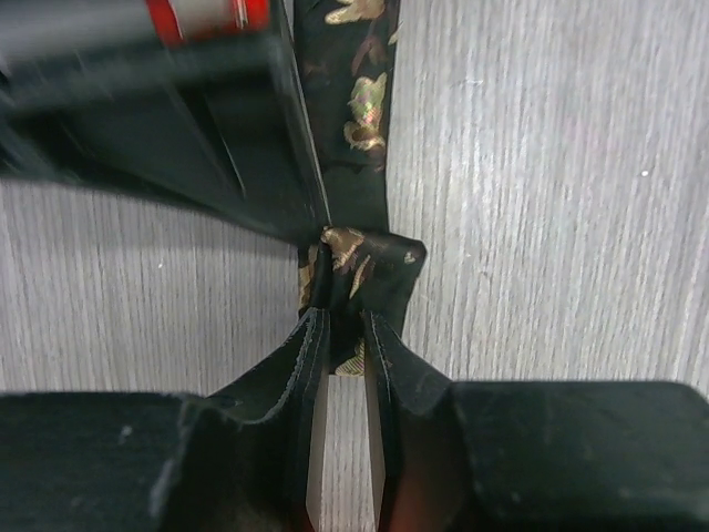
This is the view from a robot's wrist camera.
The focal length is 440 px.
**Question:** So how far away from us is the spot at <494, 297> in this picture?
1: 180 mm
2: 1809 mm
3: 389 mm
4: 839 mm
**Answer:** 1

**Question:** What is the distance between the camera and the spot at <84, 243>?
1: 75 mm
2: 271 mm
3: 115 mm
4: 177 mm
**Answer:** 4

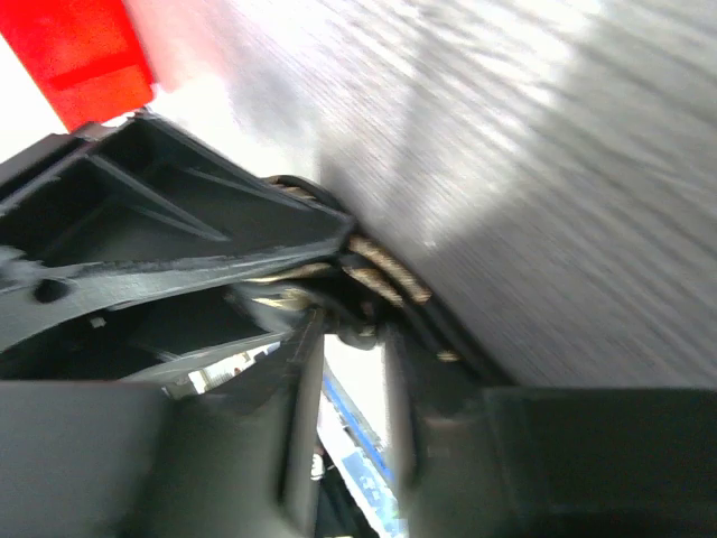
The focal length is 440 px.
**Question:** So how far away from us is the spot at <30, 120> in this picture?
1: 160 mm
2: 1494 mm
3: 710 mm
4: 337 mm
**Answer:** 3

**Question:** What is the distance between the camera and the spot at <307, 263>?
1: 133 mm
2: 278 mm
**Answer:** 1

